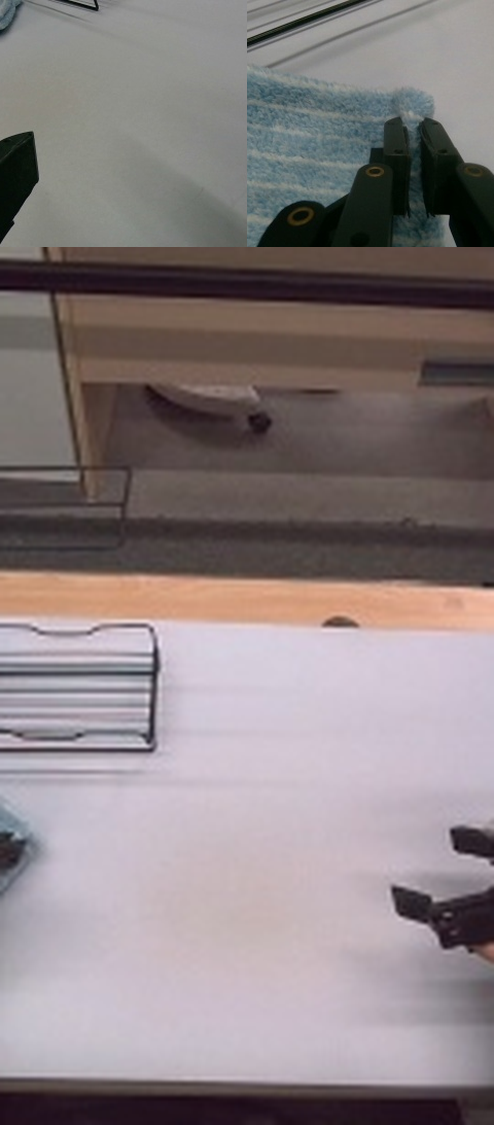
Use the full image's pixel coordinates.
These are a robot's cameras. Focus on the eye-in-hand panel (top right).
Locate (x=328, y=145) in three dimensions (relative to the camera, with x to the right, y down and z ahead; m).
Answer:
(-0.019, 0.010, 0.104)

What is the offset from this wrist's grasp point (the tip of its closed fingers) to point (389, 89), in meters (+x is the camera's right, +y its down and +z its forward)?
(-0.006, -0.031, 0.038)

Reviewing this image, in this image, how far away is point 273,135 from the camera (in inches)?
4.14

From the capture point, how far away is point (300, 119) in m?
0.11

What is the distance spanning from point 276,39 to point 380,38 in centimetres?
7.6

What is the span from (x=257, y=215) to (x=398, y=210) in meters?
0.06

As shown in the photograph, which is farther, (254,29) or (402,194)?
(254,29)

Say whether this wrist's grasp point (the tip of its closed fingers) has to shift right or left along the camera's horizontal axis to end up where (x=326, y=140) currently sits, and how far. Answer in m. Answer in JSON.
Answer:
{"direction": "left", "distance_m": 0.039}

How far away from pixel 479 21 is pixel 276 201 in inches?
7.56

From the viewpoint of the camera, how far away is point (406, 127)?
0.10m

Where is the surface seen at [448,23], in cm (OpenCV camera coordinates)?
(6.3, -8.1, 17.6)

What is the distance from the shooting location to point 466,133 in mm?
137

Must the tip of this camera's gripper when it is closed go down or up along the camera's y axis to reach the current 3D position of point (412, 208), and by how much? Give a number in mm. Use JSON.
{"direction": "down", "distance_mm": 26}

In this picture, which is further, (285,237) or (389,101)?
(389,101)

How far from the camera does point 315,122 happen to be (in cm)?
11.1

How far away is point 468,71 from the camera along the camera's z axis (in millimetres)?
156

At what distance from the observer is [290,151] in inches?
4.03

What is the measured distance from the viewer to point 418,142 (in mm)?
94

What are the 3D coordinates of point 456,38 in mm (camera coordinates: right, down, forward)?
(67, -66, 169)

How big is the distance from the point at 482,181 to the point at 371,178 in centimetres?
3.2

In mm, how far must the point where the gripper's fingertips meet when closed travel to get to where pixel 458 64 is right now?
83

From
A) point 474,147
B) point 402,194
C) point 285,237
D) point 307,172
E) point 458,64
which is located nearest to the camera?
point 285,237

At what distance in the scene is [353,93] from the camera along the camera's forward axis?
11.3 centimetres

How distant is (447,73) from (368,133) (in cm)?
8.4

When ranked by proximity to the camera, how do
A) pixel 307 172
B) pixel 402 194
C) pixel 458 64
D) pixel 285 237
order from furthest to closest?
pixel 458 64 > pixel 307 172 > pixel 402 194 > pixel 285 237

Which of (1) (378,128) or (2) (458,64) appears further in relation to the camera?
(2) (458,64)

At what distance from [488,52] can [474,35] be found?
18 mm
